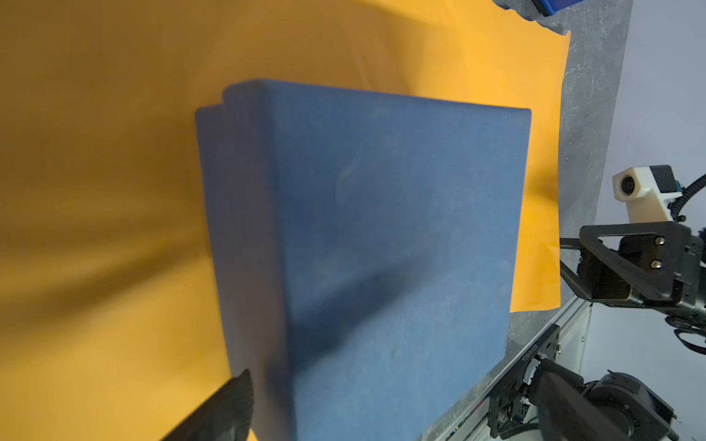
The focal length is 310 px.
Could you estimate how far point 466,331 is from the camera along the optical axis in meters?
0.139

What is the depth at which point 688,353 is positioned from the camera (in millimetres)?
494

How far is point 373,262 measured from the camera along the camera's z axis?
10.0cm

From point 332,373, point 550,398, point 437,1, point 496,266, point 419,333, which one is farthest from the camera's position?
point 437,1

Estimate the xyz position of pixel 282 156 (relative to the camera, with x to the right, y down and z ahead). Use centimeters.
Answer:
(-1.6, -1.4, 7.8)

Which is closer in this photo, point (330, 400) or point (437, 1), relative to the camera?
point (330, 400)

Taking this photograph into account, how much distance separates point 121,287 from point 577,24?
44.4 centimetres

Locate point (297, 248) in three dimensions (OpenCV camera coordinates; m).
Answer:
(-0.014, 0.007, 0.084)

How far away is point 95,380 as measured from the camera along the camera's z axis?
128 mm

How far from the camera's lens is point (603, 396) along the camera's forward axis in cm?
32.4

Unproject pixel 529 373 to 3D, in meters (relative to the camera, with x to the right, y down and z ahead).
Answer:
(0.242, 0.196, 0.398)

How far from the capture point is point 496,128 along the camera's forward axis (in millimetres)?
127

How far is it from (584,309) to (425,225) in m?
0.651

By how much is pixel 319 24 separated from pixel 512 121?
10.0cm

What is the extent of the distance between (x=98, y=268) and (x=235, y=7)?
0.344 ft

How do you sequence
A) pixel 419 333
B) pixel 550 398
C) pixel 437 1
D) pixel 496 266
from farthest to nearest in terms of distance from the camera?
pixel 437 1
pixel 496 266
pixel 419 333
pixel 550 398

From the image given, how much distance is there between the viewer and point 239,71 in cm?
13.4

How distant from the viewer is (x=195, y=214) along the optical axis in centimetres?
13.6

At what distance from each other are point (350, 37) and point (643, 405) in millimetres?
437

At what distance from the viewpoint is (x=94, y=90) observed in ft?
0.365

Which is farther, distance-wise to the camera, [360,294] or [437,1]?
[437,1]

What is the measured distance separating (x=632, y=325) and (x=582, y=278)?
1.343 ft
